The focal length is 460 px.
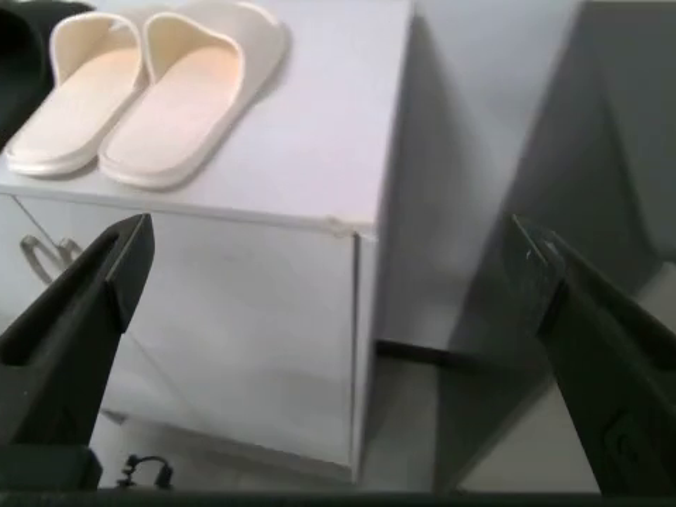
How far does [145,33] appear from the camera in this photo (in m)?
0.326

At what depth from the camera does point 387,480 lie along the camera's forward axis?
847 millimetres

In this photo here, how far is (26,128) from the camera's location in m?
0.314

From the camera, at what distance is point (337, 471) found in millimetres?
835

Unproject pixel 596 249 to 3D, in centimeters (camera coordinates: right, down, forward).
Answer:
(18.2, -0.3, 34.2)

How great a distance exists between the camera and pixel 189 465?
85.3 cm

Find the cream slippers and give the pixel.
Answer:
(140,82)

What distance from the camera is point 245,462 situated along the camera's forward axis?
2.802ft

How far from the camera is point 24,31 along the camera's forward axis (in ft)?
1.246

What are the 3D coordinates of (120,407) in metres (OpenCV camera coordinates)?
(-0.420, 0.298, 0.853)

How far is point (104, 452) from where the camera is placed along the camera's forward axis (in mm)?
870
